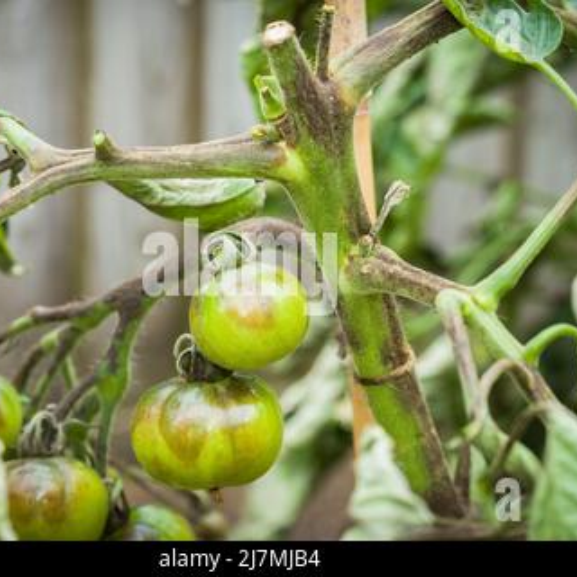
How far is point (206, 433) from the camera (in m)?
0.64
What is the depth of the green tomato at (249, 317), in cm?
61.6
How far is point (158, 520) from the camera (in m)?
0.70
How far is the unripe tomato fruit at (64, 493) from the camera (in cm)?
66.1
